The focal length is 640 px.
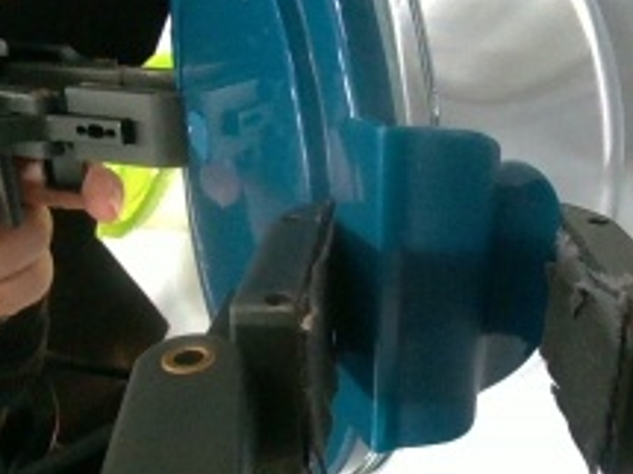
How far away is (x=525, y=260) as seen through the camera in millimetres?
93

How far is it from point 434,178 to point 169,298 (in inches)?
14.66

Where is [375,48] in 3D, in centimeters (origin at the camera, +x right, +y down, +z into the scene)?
(0.9, -2.8, 9.5)

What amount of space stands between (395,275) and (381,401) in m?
0.019

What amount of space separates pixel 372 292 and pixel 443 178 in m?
0.019

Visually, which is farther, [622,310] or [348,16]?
[348,16]

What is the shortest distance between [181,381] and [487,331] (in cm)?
4.8

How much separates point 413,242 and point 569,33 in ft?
0.504

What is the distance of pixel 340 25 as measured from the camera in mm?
94

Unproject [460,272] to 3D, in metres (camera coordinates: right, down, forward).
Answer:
(0.020, 0.005, 0.087)

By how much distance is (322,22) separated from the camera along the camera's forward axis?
3.90 inches

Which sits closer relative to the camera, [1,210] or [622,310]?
[622,310]

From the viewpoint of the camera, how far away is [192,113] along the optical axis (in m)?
0.214

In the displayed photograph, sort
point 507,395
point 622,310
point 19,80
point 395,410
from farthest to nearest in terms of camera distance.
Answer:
point 19,80
point 507,395
point 395,410
point 622,310

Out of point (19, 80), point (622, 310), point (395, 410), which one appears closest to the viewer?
point (622, 310)

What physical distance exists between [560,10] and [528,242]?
146 mm

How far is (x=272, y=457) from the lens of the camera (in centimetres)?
7.4

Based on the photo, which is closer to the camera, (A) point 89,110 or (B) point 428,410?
(B) point 428,410

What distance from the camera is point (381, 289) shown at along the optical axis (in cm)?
8.7

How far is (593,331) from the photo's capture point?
0.078 metres

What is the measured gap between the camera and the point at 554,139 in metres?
0.205

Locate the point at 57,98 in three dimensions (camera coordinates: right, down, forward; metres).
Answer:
(-0.082, -0.044, 0.211)

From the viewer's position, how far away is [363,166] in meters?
0.087
